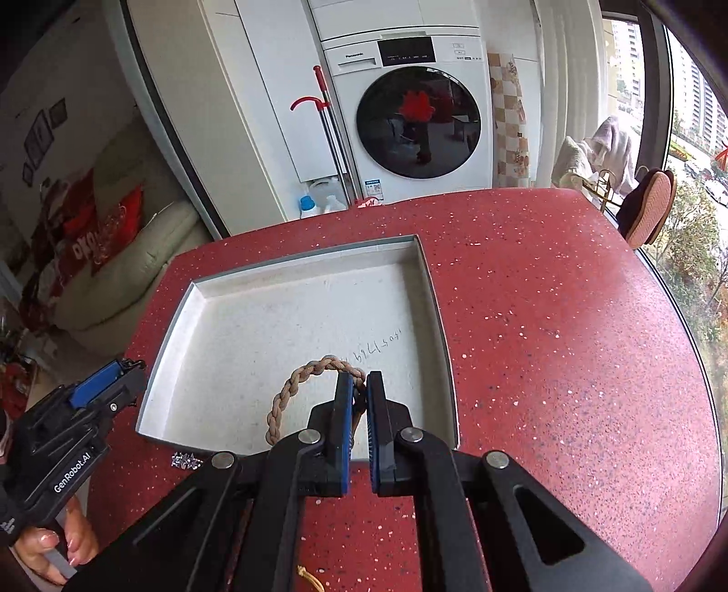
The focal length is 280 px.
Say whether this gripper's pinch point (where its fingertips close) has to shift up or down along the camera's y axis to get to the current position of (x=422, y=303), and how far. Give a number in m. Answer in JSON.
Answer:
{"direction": "up", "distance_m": 0.044}

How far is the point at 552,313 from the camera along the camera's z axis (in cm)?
22.1

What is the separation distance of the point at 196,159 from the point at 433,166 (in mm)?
929

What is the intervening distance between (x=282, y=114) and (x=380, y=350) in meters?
1.115

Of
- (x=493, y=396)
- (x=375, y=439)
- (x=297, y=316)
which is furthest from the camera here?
(x=297, y=316)

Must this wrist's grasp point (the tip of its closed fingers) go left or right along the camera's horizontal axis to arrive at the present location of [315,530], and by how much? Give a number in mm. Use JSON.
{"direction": "left", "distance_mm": 31}

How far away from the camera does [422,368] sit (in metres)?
0.219

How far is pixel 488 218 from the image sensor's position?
32.6 centimetres

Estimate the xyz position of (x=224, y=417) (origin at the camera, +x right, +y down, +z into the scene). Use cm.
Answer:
(-12.4, 9.9, 22.8)

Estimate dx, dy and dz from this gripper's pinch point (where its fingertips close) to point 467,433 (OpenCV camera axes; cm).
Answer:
(8.1, 5.3, 5.1)

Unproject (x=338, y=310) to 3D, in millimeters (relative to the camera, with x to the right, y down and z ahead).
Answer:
(-18, 0, 279)

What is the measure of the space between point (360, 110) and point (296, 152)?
33.8 cm

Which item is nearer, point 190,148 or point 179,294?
point 179,294

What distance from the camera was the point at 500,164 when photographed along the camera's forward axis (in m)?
1.023

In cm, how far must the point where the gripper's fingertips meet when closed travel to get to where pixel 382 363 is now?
10.3

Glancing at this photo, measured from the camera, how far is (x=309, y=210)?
112.9 centimetres

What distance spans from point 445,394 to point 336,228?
10.88 inches

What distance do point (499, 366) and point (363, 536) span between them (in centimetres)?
16.9

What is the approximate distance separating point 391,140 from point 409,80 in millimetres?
269

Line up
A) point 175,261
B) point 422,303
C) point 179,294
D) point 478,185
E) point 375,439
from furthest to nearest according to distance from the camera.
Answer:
point 478,185 → point 175,261 → point 179,294 → point 422,303 → point 375,439

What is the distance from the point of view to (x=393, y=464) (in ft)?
0.213

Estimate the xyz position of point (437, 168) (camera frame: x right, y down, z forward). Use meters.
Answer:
(0.341, -0.601, 1.039)

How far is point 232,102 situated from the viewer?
61.3cm

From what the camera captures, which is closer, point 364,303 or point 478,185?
point 364,303

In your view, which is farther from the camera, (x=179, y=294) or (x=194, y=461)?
(x=179, y=294)

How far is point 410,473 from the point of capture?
0.205 ft

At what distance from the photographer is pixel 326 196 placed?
117.0 cm
